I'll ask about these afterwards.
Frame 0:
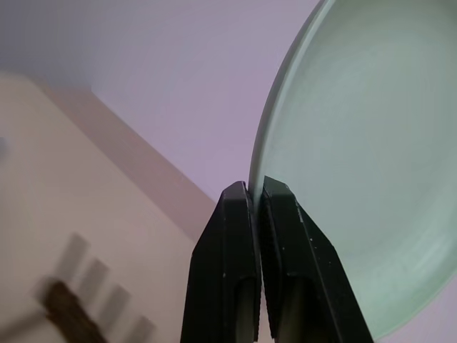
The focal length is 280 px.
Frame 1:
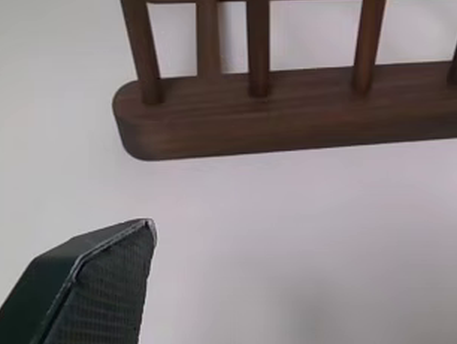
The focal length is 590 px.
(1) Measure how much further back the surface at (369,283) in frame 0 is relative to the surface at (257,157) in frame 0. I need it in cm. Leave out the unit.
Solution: 6.8
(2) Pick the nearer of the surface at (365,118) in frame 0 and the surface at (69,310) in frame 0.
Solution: surface at (365,118) in frame 0
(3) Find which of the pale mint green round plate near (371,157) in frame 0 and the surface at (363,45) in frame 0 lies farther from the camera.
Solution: pale mint green round plate near (371,157) in frame 0
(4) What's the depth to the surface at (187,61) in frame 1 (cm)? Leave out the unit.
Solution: 26.4
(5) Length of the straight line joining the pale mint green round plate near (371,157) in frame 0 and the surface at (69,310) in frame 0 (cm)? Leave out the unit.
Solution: 34.2
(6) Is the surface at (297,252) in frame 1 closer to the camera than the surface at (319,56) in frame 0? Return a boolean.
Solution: False
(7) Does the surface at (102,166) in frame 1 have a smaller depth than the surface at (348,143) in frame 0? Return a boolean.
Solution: False
